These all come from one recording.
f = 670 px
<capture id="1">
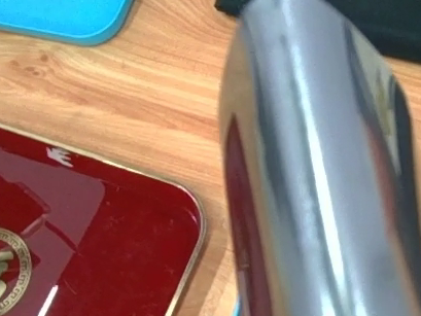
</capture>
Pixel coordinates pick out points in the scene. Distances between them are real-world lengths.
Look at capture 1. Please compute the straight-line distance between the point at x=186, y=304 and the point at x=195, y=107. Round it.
Roughly 12 centimetres.
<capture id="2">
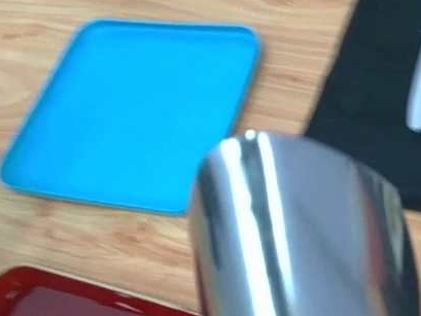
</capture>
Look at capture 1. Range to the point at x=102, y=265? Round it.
Roughly 39 centimetres.
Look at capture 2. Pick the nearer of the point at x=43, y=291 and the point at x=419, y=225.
The point at x=419, y=225.
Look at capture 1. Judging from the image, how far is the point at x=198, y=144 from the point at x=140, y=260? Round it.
Roughly 8 centimetres.
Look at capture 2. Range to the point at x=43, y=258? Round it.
Roughly 55 centimetres.
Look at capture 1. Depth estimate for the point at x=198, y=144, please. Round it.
Roughly 41 centimetres.
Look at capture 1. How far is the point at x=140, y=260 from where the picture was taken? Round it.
Roughly 39 centimetres.
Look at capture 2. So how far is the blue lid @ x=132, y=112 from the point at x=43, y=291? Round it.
Roughly 17 centimetres.
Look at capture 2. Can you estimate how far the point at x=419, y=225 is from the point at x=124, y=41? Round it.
Roughly 33 centimetres.
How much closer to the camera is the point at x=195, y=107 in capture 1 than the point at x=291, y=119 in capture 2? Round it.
12 centimetres.
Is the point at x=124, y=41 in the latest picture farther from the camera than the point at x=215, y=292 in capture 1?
Yes.
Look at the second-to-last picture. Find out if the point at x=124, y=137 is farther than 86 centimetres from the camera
No.
